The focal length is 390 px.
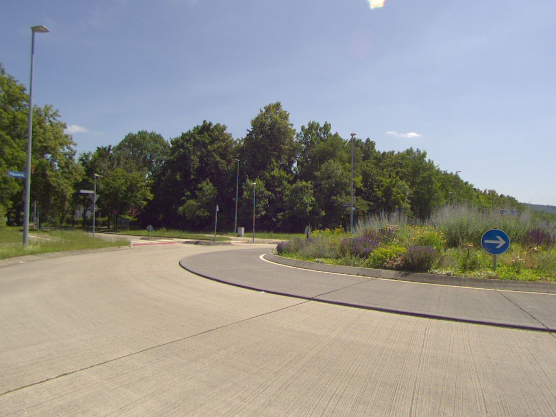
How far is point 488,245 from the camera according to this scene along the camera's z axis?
956 cm

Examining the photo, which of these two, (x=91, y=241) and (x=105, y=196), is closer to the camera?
(x=91, y=241)

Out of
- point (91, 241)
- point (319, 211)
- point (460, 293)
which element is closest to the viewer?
point (460, 293)

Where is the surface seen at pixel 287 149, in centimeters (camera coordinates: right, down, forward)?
(132, -807, 5525)

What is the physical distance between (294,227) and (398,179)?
66.0 feet

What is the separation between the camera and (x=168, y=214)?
210ft

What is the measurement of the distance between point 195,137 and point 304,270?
173 feet

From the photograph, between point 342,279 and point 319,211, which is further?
point 319,211

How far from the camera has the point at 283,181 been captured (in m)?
50.7

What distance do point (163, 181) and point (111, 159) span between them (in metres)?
10.4

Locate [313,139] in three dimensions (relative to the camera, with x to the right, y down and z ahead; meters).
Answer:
(5.49, -10.28, 59.98)

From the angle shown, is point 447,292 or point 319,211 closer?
point 447,292

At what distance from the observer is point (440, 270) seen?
885 cm

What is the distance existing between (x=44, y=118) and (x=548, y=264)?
167 feet

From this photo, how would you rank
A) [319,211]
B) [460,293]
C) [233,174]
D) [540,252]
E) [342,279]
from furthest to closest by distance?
[233,174] → [319,211] → [540,252] → [342,279] → [460,293]

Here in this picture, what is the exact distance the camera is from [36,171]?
4240 centimetres

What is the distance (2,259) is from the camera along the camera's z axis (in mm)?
11375

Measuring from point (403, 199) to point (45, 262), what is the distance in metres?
66.6

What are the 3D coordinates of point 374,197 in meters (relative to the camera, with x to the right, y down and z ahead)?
(14.64, -1.65, 59.53)

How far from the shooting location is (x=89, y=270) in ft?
32.5

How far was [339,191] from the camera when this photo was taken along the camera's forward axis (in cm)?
5519

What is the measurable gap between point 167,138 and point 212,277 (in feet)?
222

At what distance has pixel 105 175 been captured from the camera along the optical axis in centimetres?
5460
